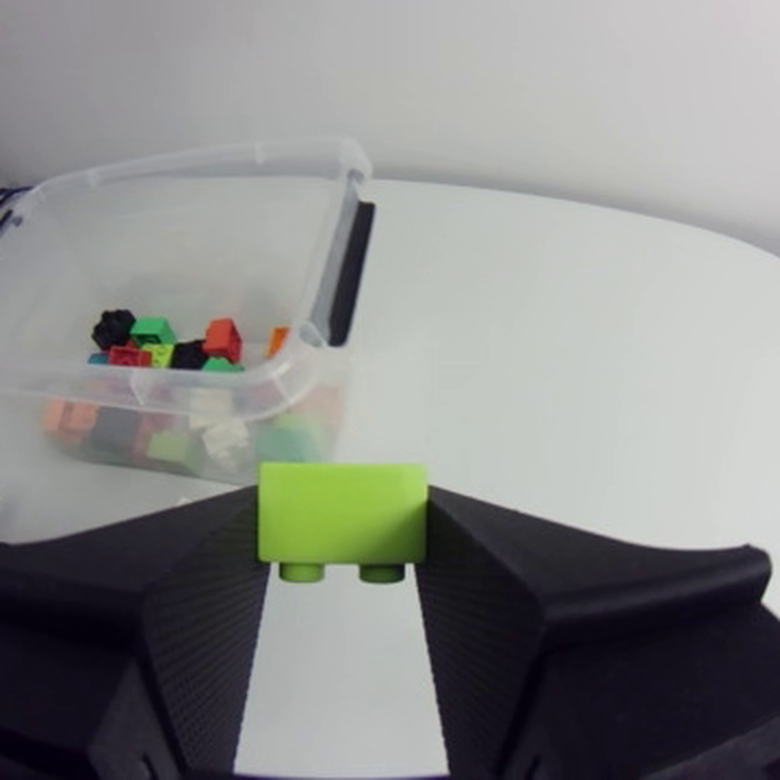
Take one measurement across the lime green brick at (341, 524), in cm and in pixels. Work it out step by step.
Actual size ≈ 1.9 cm
Endpoints: (340, 563), (343, 463)
Apparent size = √((343 − 340)² + (563 − 463)²) = 100 px
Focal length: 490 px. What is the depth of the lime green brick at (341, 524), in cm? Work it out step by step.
Depth = focal length × actual size ÷ apparent size = 490 × 1.9 ÷ 100 = 9.3 cm
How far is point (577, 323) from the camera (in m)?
0.387
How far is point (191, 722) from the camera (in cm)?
5.1
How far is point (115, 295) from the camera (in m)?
0.407
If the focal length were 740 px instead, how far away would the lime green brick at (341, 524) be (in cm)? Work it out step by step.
Depth = focal length × actual size ÷ apparent size = 740 × 1.9 ÷ 100 = 14.1 cm
